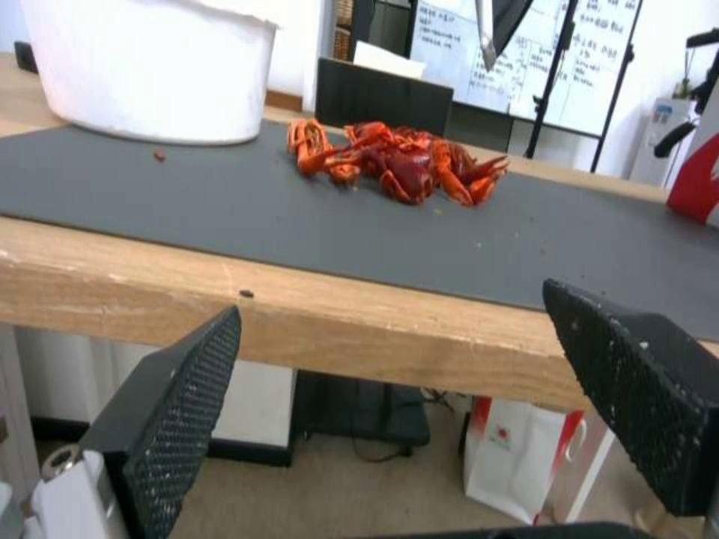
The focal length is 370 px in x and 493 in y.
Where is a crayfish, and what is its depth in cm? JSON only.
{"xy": [410, 162], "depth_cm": 29.4}
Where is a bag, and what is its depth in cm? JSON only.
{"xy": [517, 442], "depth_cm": 99.4}
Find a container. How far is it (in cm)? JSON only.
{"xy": [150, 69], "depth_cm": 27.9}
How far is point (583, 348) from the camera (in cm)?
9.9
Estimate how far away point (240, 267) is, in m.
0.165
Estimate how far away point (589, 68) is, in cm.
239.5
